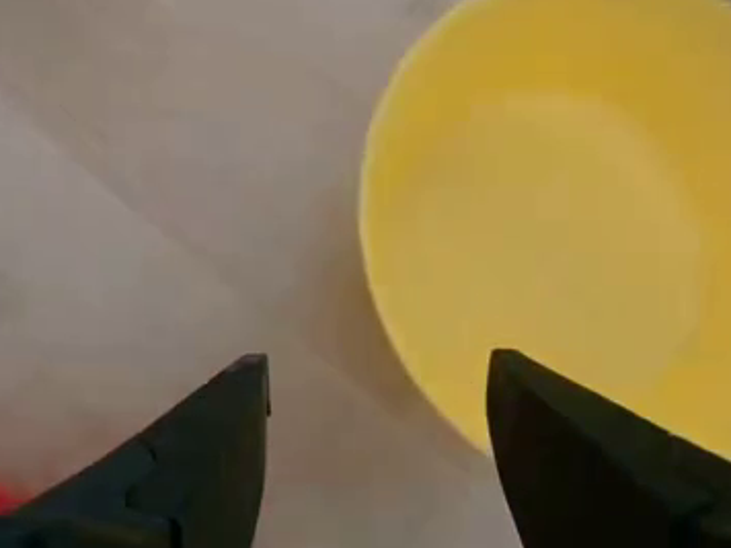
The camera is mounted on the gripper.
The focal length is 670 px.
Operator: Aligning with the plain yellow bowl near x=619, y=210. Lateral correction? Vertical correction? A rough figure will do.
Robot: It needs 8cm right and 0cm up.
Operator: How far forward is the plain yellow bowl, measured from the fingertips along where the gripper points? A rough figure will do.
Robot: 9cm.
